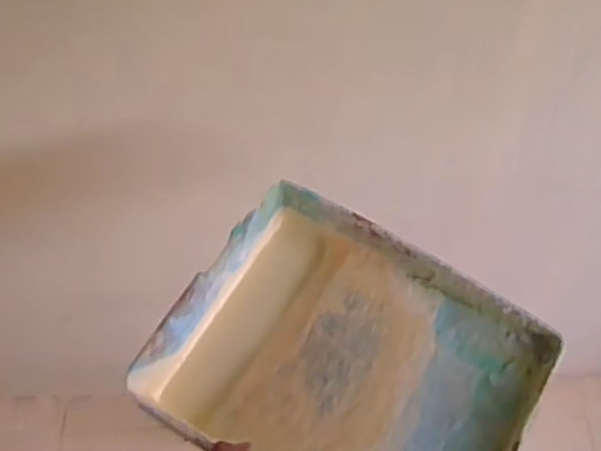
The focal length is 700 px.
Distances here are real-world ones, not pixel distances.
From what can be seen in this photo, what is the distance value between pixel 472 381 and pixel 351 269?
0.181 meters

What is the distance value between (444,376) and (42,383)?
5.981ft

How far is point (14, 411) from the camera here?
89.37 inches

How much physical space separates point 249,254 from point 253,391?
15.1cm

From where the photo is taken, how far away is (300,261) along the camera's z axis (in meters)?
0.827

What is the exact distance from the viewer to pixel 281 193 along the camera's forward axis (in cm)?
78.8

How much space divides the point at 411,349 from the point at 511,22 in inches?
14.70

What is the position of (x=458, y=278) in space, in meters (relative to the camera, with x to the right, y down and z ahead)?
(0.169, 0.057, 0.743)

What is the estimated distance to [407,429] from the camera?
0.689 metres

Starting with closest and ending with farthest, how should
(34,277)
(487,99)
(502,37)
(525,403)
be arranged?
1. (525,403)
2. (502,37)
3. (487,99)
4. (34,277)

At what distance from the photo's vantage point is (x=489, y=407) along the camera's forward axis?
0.691m

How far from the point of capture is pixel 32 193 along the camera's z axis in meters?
2.055

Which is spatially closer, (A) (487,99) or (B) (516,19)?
(B) (516,19)

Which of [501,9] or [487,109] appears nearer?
[501,9]

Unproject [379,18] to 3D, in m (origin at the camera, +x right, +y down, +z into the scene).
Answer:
(0.093, -0.241, 0.799)

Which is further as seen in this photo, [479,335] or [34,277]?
[34,277]

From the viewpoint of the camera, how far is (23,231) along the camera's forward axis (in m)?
2.111

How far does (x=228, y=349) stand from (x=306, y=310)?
100 mm

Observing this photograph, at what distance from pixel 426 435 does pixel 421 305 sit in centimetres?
13.8

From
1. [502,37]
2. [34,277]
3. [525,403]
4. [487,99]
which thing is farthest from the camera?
[34,277]

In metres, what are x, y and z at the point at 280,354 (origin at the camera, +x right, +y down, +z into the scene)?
(-0.020, 0.137, 0.758)

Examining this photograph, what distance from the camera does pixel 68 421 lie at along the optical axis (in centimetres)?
217.0

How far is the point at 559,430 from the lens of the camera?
1.936 metres
